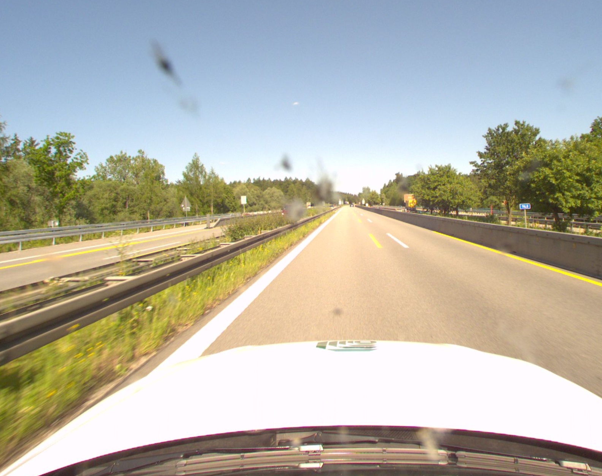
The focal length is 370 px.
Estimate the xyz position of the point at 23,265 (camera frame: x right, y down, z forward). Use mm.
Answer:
(-9224, 835, 13775)

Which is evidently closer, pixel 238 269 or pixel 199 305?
pixel 199 305

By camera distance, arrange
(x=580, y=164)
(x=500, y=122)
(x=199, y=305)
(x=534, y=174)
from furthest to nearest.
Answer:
(x=500, y=122) > (x=534, y=174) > (x=580, y=164) > (x=199, y=305)

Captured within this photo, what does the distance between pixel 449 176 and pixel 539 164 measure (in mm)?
26079

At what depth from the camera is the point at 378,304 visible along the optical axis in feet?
18.4

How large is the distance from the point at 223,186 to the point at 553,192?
5380cm

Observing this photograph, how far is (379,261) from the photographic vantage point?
952 cm

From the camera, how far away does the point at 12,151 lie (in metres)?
24.1

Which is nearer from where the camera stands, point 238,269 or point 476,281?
point 476,281

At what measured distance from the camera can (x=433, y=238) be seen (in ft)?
49.2

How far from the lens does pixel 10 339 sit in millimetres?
3088

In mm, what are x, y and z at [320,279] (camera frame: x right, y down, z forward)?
(453, 804, 7570)

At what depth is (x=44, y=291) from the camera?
5.93m

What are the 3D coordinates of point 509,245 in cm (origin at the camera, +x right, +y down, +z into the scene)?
(629, 25, 1049)

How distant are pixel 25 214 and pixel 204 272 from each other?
4781 centimetres

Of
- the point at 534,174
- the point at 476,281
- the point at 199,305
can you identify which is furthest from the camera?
the point at 534,174

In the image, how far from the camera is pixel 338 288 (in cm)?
679

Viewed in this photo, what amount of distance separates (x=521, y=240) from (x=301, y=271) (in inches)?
247

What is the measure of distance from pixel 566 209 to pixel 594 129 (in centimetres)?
3120

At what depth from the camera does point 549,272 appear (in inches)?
282

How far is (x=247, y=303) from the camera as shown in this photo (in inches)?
237

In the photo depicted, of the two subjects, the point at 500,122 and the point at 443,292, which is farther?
the point at 500,122

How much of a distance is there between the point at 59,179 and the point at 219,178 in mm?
35097
